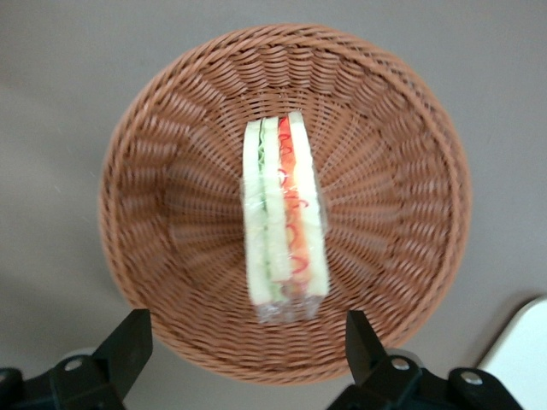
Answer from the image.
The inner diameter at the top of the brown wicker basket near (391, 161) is 0.272 m.
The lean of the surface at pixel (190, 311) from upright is 33°.
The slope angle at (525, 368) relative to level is 0°.
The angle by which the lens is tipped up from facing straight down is 12°.
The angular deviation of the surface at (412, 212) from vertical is 33°.
